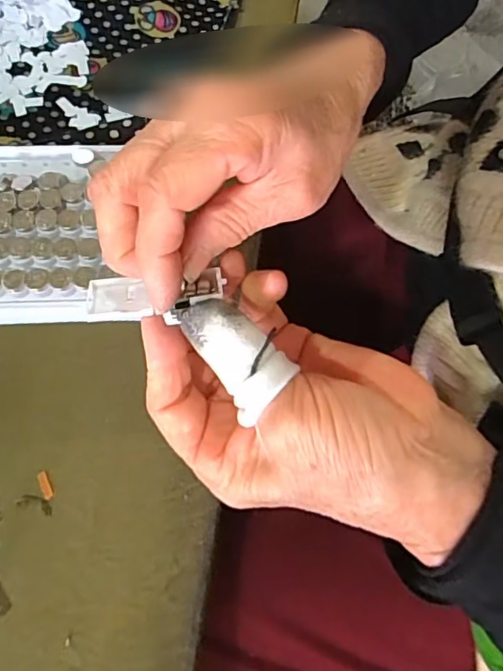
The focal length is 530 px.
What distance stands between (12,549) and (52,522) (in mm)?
19

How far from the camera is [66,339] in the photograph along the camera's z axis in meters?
0.285

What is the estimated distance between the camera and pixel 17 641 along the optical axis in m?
0.264

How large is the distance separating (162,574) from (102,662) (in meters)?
0.037

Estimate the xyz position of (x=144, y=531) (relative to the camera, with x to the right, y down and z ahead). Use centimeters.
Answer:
(-5.0, 8.1, 27.6)

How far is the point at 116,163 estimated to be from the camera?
0.184 metres

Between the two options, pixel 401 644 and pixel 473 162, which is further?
pixel 401 644

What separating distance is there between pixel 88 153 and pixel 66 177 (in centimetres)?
1.8

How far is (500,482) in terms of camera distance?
0.223 meters

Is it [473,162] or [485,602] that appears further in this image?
[473,162]

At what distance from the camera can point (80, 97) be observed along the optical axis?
12.50 inches

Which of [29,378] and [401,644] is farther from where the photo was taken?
[401,644]

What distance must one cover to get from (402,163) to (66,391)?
0.984 feet

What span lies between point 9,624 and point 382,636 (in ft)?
0.613

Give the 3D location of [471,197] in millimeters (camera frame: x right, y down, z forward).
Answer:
(114, -77, 271)

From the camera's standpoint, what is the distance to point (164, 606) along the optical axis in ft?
0.886

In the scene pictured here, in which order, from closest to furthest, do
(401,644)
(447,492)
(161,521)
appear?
(447,492)
(161,521)
(401,644)

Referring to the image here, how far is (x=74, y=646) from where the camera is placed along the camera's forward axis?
0.870 feet

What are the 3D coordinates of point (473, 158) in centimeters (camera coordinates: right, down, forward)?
(12.2, -10.2, 28.1)

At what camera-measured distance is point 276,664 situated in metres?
0.329

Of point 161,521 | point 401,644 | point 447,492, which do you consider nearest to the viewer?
point 447,492

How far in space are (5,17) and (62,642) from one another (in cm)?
36.1

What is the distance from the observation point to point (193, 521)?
27.7 cm
